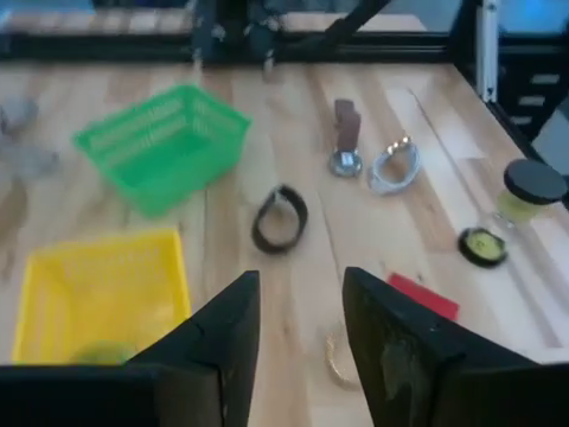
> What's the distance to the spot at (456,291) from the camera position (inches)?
14 inches
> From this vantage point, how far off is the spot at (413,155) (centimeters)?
44 centimeters
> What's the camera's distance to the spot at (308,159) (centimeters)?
46 centimeters
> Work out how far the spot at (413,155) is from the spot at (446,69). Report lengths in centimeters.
28 centimeters
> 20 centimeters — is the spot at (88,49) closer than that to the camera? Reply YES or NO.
NO
